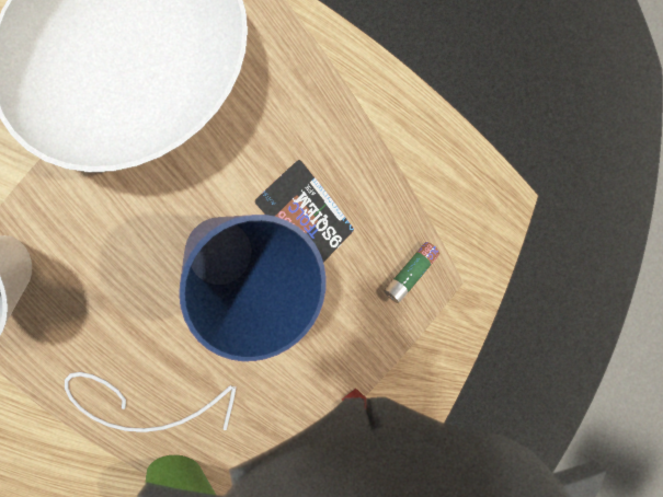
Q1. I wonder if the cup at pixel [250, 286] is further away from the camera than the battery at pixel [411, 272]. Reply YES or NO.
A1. NO

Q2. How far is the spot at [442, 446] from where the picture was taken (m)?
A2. 0.040 m

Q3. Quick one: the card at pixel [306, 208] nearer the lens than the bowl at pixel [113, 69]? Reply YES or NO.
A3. NO

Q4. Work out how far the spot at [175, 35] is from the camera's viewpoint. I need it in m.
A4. 0.221 m

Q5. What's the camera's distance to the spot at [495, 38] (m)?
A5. 1.285 m

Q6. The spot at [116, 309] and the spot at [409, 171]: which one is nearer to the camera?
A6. the spot at [116, 309]

